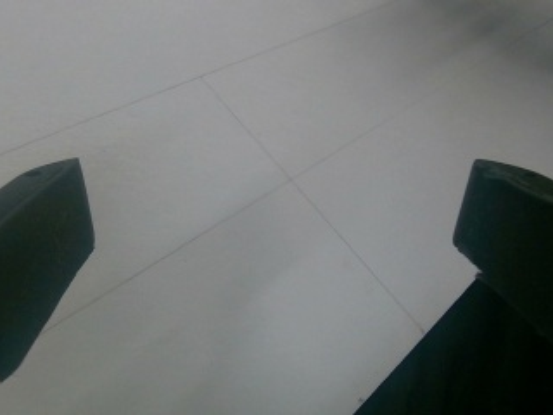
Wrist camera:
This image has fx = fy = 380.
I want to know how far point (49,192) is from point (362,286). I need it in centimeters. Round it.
16 cm

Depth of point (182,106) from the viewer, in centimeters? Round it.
23 cm

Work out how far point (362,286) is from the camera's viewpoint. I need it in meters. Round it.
0.20 m

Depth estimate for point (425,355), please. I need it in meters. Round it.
0.19 m

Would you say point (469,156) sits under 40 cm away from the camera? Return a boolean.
true

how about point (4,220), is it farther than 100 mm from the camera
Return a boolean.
false

